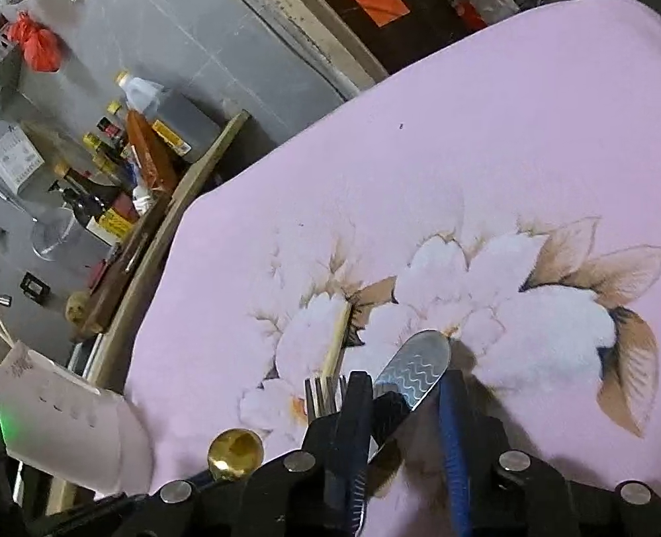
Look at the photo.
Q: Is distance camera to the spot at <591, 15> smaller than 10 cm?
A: no
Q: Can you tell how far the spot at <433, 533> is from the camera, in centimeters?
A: 8.9 cm
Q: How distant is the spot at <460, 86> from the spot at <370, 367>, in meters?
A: 0.159 m
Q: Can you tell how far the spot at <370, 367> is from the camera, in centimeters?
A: 14.5 cm
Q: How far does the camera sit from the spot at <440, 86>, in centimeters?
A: 21.7 cm
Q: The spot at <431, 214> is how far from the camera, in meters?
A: 0.168 m
